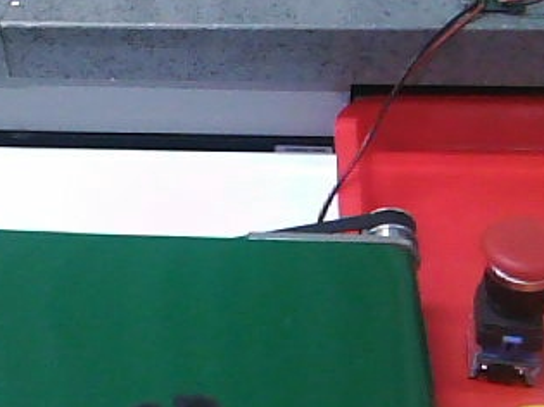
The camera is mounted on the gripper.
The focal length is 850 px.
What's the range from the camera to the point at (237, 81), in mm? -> Looks like 543 mm.
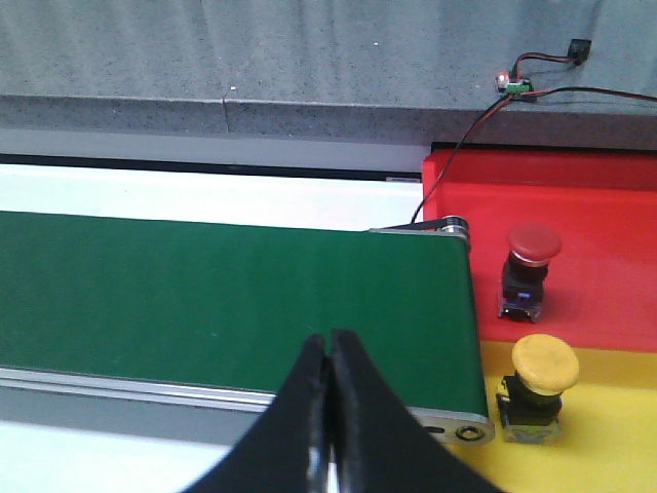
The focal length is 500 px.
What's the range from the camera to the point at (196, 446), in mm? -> Looks like 350 mm.
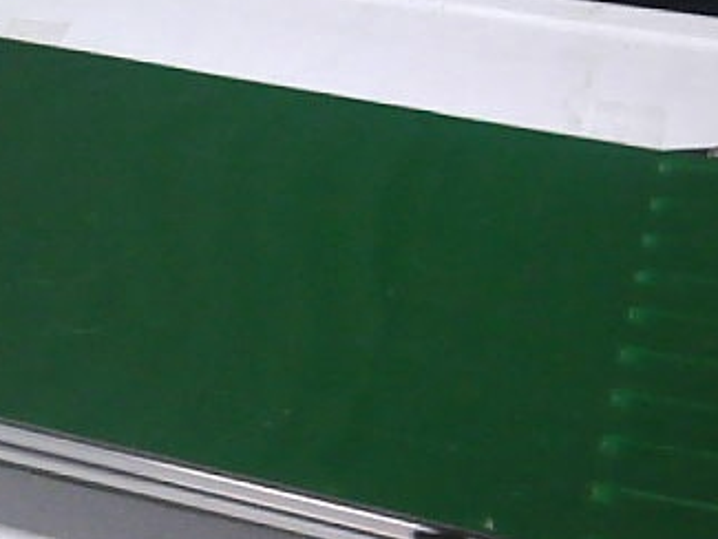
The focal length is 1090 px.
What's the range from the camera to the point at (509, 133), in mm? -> Looks like 358 mm.
